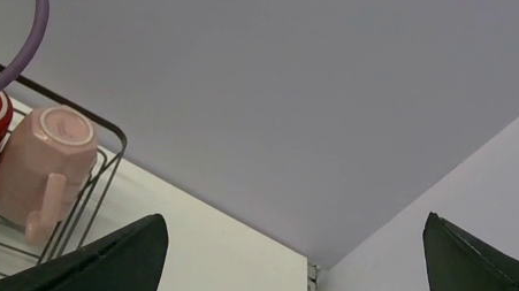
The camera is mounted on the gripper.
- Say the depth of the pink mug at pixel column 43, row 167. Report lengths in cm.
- about 42.0 centimeters
